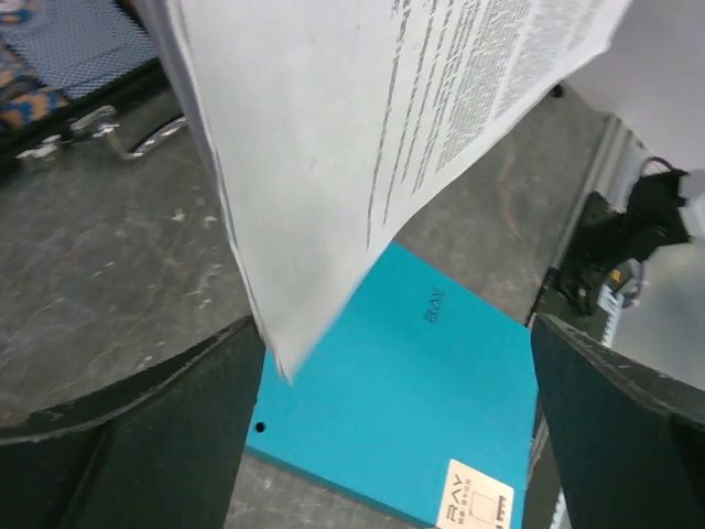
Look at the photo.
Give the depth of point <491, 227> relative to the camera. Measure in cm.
57.0 centimeters
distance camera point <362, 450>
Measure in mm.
397 millimeters
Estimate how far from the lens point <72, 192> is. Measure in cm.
38.6 centimeters
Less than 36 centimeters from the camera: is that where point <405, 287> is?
no
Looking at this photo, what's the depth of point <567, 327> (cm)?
12.1 centimeters
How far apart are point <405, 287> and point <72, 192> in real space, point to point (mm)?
295 millimeters
